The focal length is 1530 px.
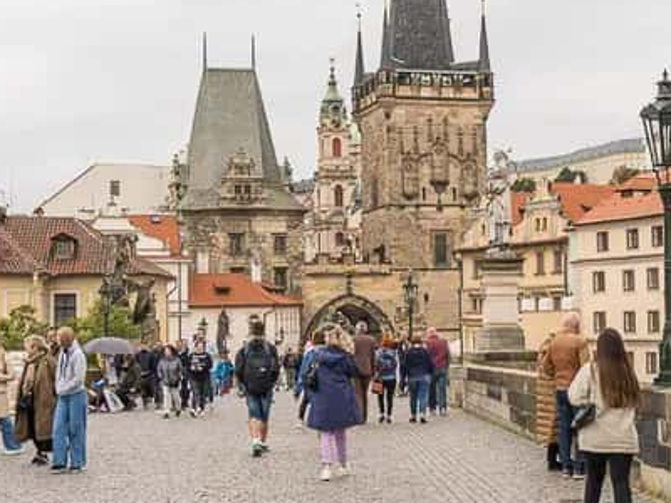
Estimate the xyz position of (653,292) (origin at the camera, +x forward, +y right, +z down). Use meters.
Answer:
(56.87, 11.91, 1.54)

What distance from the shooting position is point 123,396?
29.7m

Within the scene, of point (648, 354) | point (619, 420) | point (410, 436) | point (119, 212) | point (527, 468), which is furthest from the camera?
point (119, 212)

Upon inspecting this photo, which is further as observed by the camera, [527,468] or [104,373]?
[104,373]

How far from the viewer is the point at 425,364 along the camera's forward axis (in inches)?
914

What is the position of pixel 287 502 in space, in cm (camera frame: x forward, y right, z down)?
(1250, -39, 204)

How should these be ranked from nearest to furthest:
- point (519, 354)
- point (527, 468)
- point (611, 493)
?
point (611, 493) < point (527, 468) < point (519, 354)

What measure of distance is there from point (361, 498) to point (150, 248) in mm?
66808

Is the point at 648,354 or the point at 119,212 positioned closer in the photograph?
the point at 648,354

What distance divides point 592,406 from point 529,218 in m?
61.7

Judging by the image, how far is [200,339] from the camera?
84.0 feet

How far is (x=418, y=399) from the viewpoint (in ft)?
75.7

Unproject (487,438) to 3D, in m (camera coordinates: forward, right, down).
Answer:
(19.49, 1.94, 2.39)

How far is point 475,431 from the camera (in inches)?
820

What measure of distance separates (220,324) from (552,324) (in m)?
19.9

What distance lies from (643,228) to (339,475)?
147ft

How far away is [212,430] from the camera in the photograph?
2252 centimetres

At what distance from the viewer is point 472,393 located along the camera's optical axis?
83.1 ft

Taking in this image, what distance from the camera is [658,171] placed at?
45.7ft

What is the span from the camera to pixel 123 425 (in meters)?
24.1

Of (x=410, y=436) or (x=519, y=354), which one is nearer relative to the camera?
(x=410, y=436)

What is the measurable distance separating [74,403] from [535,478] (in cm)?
477

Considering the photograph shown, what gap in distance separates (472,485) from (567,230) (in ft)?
174
